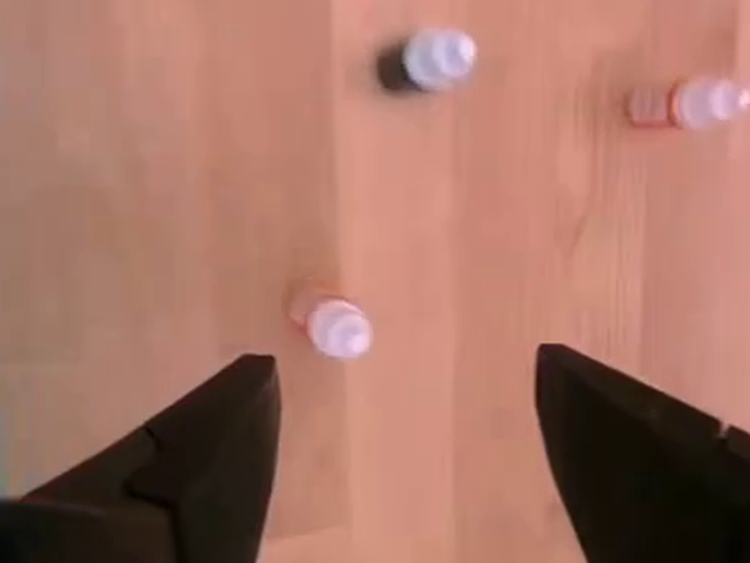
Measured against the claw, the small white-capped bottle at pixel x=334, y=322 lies left.
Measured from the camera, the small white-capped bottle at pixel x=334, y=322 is 21.1 cm away.
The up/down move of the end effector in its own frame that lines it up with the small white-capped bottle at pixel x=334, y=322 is 3.8 cm down.
